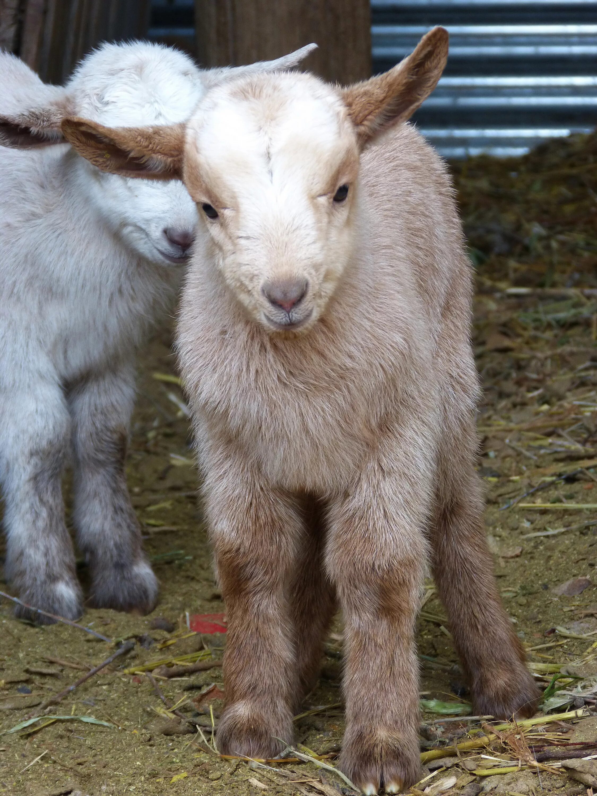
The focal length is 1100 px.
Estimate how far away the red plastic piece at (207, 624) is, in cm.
463.7
